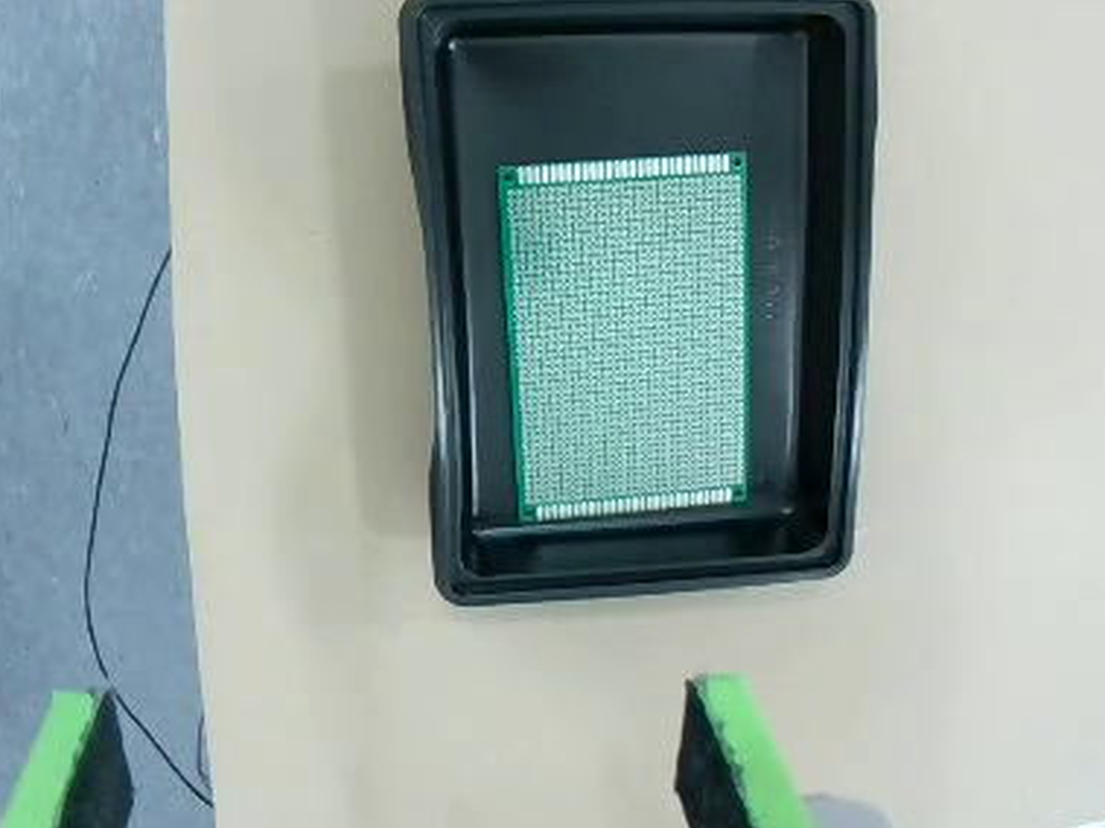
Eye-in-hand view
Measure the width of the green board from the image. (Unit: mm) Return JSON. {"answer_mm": 78}
